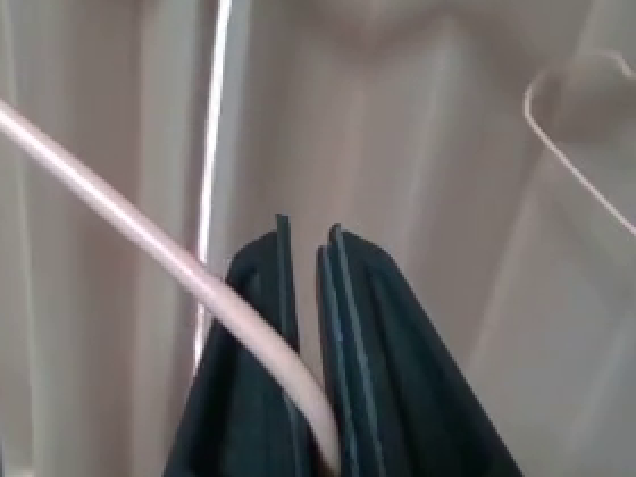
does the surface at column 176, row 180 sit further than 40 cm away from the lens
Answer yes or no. yes
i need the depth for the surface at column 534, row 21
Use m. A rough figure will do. 0.52
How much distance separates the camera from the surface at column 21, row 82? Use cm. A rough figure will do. 69
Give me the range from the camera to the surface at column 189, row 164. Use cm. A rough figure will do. 64
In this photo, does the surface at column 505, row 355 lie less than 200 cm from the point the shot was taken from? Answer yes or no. yes
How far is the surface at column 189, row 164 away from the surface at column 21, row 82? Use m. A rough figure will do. 0.20
